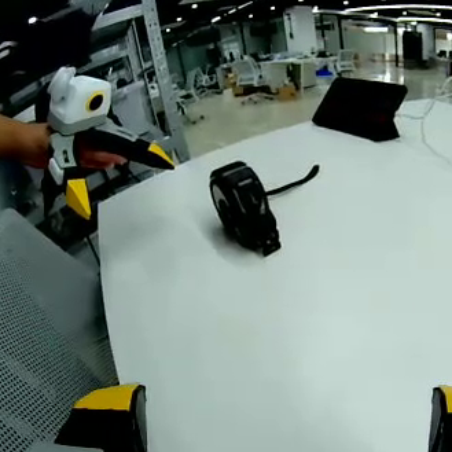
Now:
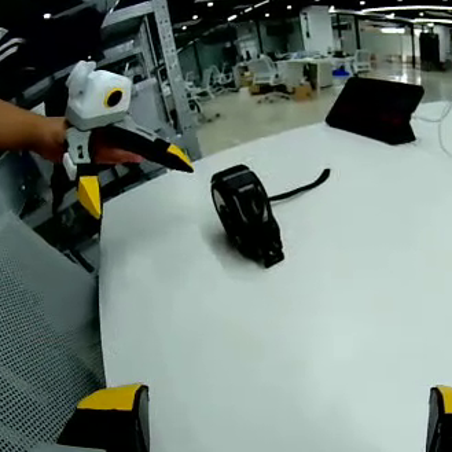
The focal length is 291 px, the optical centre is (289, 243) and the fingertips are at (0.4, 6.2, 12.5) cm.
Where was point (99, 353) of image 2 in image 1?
[107, 347]
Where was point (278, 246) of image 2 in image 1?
[275, 236]
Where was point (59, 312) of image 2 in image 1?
[64, 308]
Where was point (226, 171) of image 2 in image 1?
[224, 167]
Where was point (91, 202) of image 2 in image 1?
[81, 205]
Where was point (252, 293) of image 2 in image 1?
[251, 281]
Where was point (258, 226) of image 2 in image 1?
[256, 217]
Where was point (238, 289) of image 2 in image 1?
[235, 281]
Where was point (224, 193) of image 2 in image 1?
[224, 187]
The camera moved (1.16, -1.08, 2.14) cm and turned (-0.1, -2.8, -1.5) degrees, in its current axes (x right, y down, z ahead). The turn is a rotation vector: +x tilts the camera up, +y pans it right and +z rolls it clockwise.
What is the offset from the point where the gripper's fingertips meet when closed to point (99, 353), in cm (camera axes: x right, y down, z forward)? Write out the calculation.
In image 1: (107, 347)
Lens distortion: too large to triangulate
Estimated depth: about 24.9 cm
Right of the camera: about -20.5 cm
Down from the camera: about 11.9 cm
From the fingertips = (right, down, depth) - fingertips = (-20.5, 11.9, 24.9) - (0.4, 6.2, 12.5) = (-20.9, 5.7, 12.4) cm
If I closed now, would that point be between the fingertips? no
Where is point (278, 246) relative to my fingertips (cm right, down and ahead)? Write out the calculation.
In image 1: (275, 236)
Lens distortion: small
Without the rotation = (275, 236) rotated by (0.1, 2.8, 1.5) degrees = (289, 235)
Parallax in x = 289 - 278 = 11 px
Pixels from centre = 289 - 289 = 0 px
Depth = (focal length * move right - pixels from centre * move ahead) / parallax = (291 * 1.16 - 0 * 2.14) / 11 = (337.56 - 0) / 11 = 337.56 / 11 = 30.7 cm
Right of the camera = (x - centre x) * depth / focal length = (278 - 289) * 30.7 / 291 = -1.2 cm
Down from the camera = (y - centre y) * depth / focal length = (246 - 243) * 30.7 / 291 = 0.3 cm
From the fingertips = (right, down, depth) - fingertips = (-1.2, 0.3, 30.7) - (0.4, 6.2, 12.5) = (-1.6, -5.9, 18.2) cm
If I closed now, would that point be between the fingertips? no
